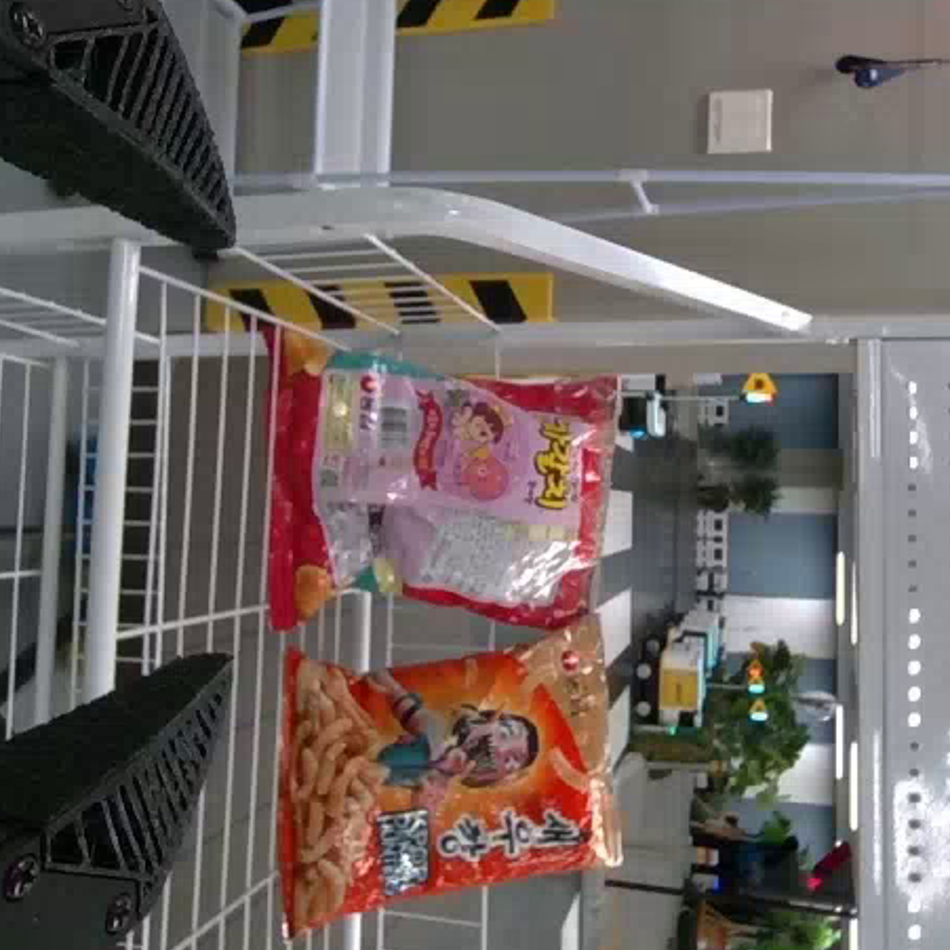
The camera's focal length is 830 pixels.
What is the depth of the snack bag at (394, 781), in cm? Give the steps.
Physical span ≈ 20.6 cm
Edge pixels: (278, 795), (606, 758)
Span in the image = √((606 − 278)² + (795 − 758)²) = 330 px
Depth = focal length × physical span / span in the image = 830 × 20.6 / 330 = 51.8 cm
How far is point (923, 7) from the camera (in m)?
1.517
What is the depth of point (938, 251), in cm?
146.6
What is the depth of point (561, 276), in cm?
164.5
